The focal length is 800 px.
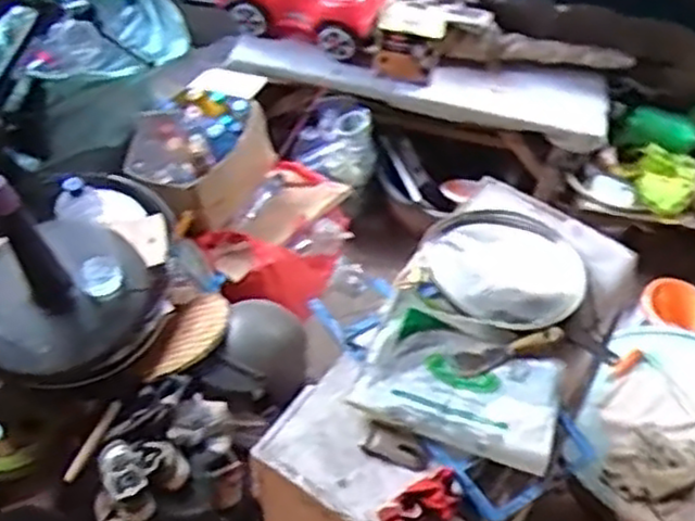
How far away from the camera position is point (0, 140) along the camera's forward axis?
1.781 metres

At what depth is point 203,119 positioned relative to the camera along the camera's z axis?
192.9 centimetres

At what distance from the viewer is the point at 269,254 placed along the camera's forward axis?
197.5cm

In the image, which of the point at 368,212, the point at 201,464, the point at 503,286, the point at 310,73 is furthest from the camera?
the point at 368,212

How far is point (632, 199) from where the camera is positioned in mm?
2335

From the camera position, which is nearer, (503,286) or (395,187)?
(503,286)

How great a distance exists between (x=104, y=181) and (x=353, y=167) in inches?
31.22

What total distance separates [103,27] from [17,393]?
87.6cm

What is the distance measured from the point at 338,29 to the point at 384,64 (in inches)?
6.55

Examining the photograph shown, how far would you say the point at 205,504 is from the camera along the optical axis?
152.3cm

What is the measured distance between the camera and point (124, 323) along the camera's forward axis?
64.02 inches

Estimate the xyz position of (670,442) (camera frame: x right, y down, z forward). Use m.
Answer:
(0.740, 0.417, 1.878)

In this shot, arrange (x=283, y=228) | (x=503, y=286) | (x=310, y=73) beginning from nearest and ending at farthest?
(x=503, y=286), (x=283, y=228), (x=310, y=73)

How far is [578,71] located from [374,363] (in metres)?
1.509

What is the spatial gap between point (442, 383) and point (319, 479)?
0.243 metres

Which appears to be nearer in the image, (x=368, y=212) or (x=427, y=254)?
(x=427, y=254)

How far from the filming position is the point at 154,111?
6.225 ft

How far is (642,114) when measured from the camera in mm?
2310

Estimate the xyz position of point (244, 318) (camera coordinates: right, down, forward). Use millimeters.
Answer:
(-221, 125, 1722)

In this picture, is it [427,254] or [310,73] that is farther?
[310,73]

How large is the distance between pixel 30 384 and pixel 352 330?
718 millimetres

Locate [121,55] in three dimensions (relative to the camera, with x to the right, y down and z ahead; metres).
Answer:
(-0.547, -0.494, 1.919)

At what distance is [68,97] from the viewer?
1835 millimetres
